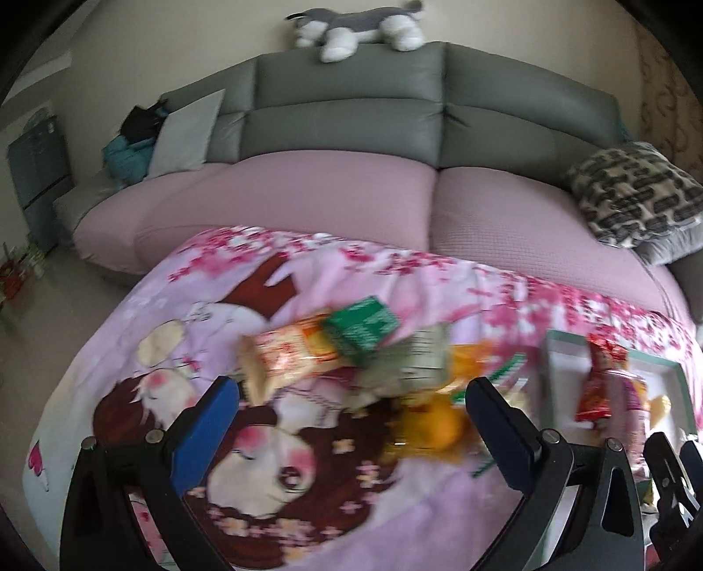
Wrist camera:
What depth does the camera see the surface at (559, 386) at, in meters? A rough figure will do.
About 0.20 m.
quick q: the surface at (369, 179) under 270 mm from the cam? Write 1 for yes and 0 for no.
0
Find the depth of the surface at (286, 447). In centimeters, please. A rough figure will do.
About 18 cm.
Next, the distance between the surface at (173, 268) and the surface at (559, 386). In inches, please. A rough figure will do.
About 20 in.
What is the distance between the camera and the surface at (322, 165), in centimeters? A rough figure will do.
About 67 cm.
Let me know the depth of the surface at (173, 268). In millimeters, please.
About 338 mm.
